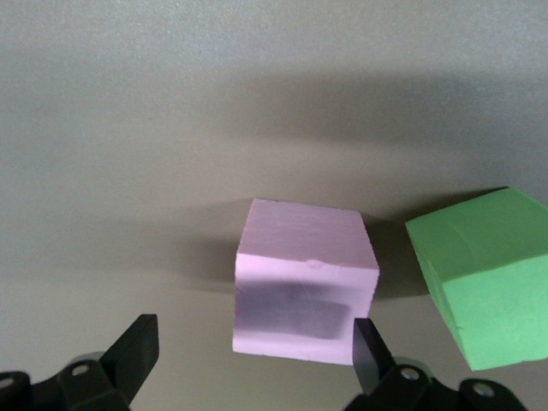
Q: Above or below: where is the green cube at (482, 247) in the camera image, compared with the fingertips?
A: above
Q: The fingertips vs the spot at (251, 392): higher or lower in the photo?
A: higher
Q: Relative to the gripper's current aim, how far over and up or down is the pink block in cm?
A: right 2.3 and up 3.8
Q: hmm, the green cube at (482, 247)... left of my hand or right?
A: right
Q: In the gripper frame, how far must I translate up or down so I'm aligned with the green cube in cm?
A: up 4.6
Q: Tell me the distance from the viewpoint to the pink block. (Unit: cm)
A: 14.3
